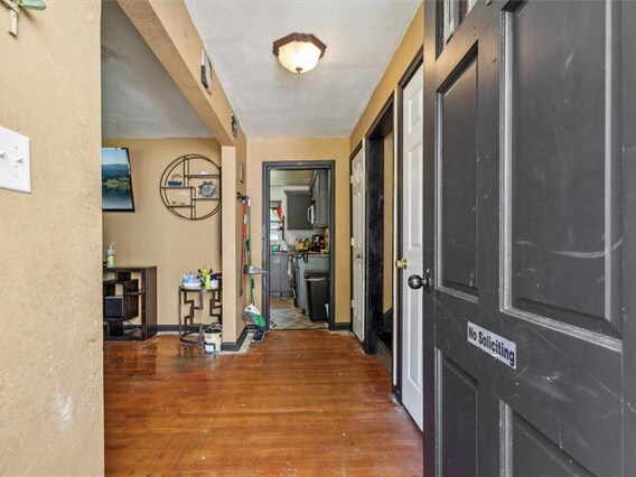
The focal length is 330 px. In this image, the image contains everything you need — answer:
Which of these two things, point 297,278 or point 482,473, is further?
point 297,278

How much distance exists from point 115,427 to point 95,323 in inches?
55.4

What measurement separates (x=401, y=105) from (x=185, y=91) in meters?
1.39

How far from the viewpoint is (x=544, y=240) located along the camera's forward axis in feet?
2.04

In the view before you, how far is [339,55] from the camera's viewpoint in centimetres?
221

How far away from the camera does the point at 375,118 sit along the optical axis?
9.02ft

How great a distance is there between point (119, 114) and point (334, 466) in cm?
350

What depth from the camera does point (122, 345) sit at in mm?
3355

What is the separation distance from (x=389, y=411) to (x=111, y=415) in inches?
68.3

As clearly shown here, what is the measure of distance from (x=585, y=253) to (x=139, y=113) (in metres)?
3.65

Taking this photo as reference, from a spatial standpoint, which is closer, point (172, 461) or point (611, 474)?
point (611, 474)

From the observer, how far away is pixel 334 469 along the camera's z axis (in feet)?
5.04

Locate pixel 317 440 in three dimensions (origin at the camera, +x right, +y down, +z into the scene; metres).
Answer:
(-0.01, 1.09, 1.76)

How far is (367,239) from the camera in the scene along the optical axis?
3062mm

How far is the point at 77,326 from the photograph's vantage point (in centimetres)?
82

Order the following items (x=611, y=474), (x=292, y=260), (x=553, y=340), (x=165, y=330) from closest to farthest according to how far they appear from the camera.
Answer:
(x=611, y=474), (x=553, y=340), (x=165, y=330), (x=292, y=260)

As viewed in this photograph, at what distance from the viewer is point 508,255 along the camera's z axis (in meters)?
0.72

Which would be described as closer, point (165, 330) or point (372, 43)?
point (372, 43)

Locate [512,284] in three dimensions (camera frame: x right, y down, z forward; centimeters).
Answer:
(41, 10, 71)

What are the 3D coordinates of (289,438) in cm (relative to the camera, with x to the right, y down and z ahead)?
(-16, 109, 177)

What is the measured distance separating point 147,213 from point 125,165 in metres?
0.60

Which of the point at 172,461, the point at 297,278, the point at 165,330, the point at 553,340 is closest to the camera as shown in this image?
the point at 553,340

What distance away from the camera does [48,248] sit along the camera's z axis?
720 mm
